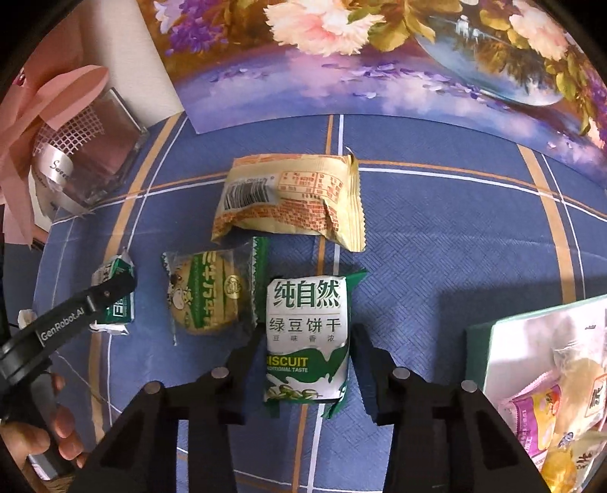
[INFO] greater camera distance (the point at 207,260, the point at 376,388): The point at 207,260.
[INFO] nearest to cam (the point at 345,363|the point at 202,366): The point at 345,363.
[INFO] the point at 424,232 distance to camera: 13.4 centimetres.
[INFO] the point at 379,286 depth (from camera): 13.0 centimetres.
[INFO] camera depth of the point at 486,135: 14.9 centimetres.
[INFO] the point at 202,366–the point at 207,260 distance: 7.1 centimetres.
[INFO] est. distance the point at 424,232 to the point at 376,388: 10.4 centimetres.
